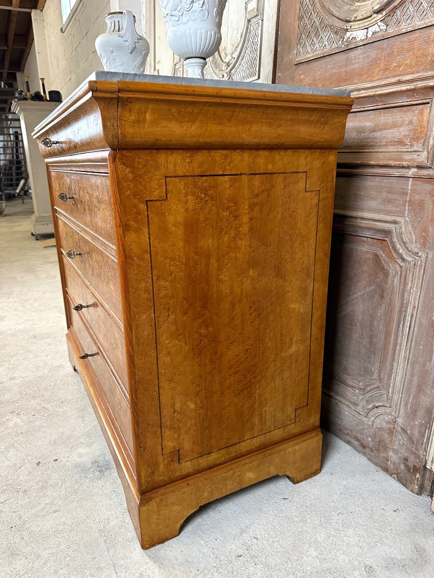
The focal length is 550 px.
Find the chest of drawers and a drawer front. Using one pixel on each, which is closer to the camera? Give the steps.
Chest of drawers: at (196, 277), depth ≈ 122.3 cm
Drawer front: at (104, 381), depth ≈ 154.4 cm
Compare the depths: 122.3 < 154.4
Closer: chest of drawers
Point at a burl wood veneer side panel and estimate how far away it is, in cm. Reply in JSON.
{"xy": [147, 305], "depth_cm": 118.4}
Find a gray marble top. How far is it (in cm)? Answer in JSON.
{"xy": [216, 84], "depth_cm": 110.4}
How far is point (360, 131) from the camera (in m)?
1.46
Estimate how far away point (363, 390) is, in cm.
158.4
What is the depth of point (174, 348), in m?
1.24
